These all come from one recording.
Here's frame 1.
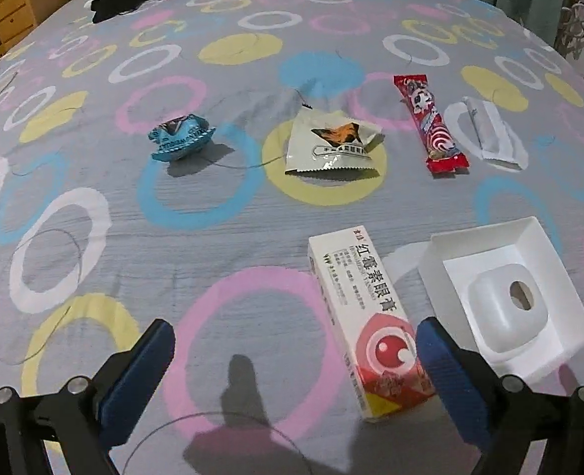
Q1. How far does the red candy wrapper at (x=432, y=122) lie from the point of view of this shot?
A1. 0.228 meters

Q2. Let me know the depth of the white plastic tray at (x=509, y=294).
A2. 0.138 meters

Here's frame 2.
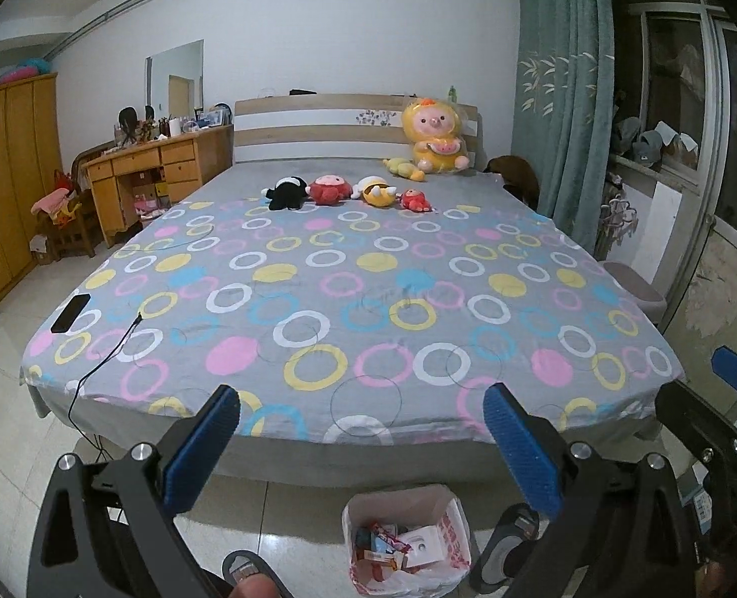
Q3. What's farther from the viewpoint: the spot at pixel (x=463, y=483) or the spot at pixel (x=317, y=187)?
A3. the spot at pixel (x=317, y=187)

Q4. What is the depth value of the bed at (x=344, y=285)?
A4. 0.721 meters

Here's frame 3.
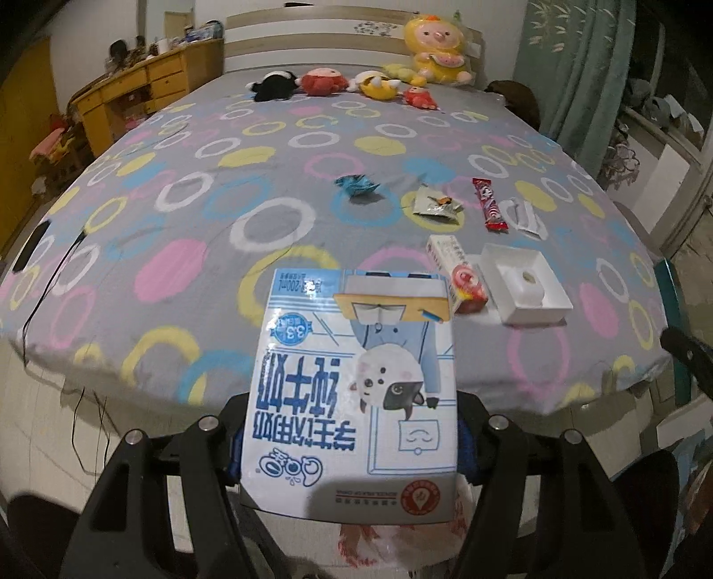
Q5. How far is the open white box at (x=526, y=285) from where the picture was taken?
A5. 0.265 meters

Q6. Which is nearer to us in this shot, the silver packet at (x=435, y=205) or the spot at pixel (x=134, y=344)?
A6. the spot at pixel (x=134, y=344)

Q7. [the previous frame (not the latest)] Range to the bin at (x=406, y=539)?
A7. 0.559 meters

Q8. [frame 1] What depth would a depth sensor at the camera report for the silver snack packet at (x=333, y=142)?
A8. 0.216 meters

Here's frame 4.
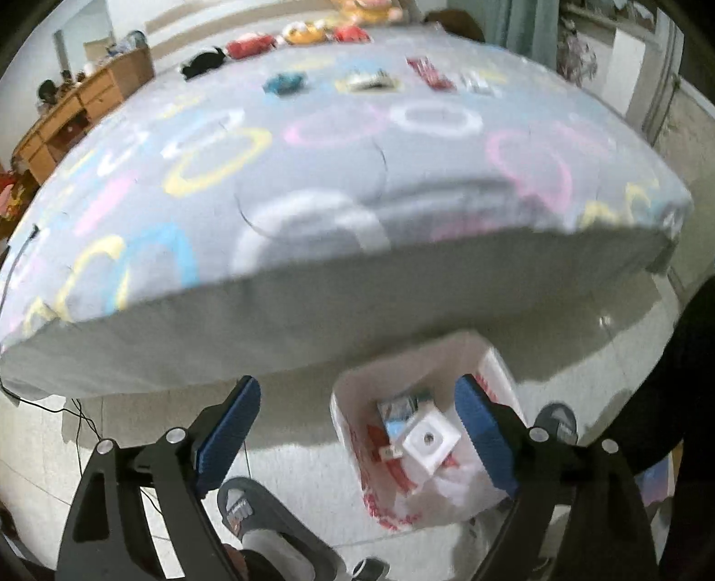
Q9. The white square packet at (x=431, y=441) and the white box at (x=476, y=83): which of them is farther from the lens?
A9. the white square packet

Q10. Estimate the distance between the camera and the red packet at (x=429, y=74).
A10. 0.317 meters

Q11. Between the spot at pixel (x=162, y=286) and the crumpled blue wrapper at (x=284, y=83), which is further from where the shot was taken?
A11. the crumpled blue wrapper at (x=284, y=83)

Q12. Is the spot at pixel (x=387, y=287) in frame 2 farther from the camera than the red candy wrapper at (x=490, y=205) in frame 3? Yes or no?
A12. yes

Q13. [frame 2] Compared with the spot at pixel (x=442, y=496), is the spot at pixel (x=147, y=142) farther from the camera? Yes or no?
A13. yes

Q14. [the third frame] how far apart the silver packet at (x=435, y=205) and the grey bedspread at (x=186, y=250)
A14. 0.339 meters

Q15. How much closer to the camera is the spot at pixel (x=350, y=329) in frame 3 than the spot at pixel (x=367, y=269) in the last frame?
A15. 0.111 meters

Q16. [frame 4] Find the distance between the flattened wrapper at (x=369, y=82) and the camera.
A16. 0.293 meters

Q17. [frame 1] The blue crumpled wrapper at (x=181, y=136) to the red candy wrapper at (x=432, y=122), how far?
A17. 0.206 meters

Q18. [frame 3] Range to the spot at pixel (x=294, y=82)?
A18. 0.763 meters

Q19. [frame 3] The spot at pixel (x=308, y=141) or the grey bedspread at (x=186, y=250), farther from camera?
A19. the spot at pixel (x=308, y=141)

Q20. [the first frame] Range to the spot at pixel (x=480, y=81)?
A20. 0.323 meters

